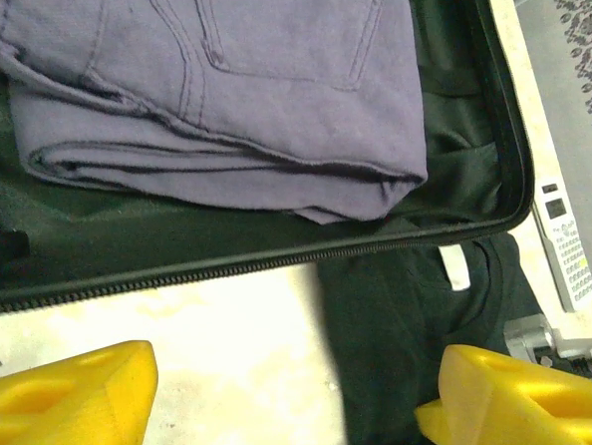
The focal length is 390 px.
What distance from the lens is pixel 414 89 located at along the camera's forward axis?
0.275m

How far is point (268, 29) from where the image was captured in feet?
0.777

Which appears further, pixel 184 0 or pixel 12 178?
pixel 184 0

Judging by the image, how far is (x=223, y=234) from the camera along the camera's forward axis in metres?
0.233

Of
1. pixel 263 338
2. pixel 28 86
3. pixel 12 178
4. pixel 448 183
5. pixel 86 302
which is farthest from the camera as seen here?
pixel 448 183

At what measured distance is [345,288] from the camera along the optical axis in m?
0.282

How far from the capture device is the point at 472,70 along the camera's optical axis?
296 mm

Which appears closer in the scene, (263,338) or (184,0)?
(184,0)

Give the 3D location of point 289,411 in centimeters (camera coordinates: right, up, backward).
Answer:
(-0.4, -11.9, -24.7)

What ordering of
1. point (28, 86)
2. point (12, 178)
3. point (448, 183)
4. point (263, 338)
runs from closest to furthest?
point (28, 86), point (12, 178), point (263, 338), point (448, 183)

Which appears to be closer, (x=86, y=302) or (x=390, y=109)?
(x=86, y=302)

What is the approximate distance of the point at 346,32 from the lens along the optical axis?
262 millimetres

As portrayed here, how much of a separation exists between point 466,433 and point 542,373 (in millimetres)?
20

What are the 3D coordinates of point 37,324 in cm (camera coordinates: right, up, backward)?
(-12.3, -4.8, -18.4)

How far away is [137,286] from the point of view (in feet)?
0.384

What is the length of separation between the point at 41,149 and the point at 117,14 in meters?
0.062

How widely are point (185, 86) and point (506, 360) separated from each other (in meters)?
0.160

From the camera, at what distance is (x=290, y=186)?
0.250 metres

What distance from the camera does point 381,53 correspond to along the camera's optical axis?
0.882 ft

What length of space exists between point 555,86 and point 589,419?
72.3 cm

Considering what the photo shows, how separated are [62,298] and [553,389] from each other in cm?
11.7

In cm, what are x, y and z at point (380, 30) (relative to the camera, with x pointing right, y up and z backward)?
(5.9, 13.3, -27.0)

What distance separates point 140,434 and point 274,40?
0.717 ft
